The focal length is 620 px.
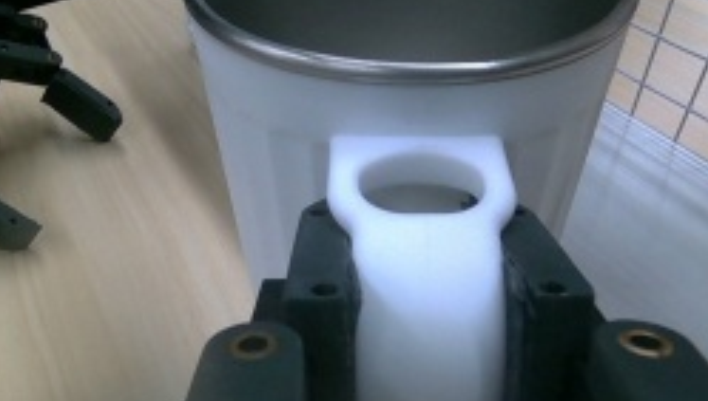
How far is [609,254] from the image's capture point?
0.817 feet

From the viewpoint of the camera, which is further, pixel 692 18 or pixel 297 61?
pixel 692 18

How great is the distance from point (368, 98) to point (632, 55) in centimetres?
33.2

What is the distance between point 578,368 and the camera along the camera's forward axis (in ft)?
0.247

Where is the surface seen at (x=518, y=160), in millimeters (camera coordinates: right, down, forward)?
(31, -7, 115)

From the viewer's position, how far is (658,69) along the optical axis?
362mm

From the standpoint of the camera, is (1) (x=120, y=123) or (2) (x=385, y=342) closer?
(2) (x=385, y=342)

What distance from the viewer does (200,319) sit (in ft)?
0.828

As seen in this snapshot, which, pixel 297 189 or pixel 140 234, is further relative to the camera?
pixel 140 234

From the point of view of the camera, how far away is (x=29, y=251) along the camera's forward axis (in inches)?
11.21

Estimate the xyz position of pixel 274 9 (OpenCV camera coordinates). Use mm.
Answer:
(-23, -54, 176)

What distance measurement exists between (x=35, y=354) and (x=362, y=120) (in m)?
0.205

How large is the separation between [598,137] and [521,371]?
0.829 feet

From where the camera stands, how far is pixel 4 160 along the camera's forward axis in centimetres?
33.5

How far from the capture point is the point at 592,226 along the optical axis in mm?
260

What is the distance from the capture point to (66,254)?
0.283 meters

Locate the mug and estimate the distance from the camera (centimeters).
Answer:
(410, 83), 9.4 centimeters

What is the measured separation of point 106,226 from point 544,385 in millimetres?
261
